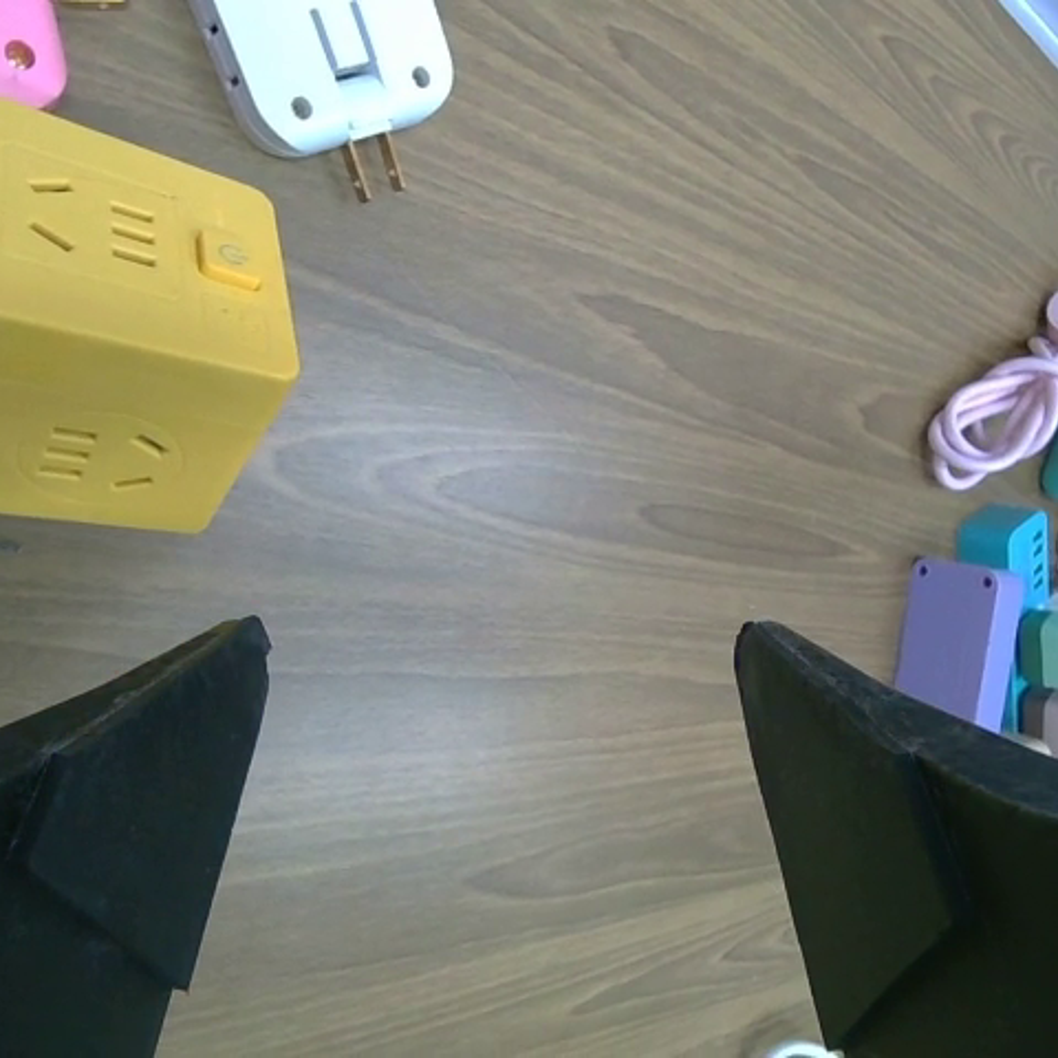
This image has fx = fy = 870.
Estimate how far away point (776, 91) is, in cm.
36.2
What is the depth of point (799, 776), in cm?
11.8
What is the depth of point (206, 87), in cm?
22.8
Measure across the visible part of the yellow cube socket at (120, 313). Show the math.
Actual size ≈ 7.9 cm
Endpoints: (81, 520), (152, 152)
Size in pixels = √((152 − 81)² + (520 − 152)²) = 375 px
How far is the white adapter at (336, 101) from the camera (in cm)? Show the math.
Actual size ≈ 6.0 cm
Endpoints: (232, 101), (444, 101)
Size in pixels = 444 − 232 = 212 px
Distance = focal length × actual size / size in pixels = 870 × 6.0 / 212 = 24.6 cm
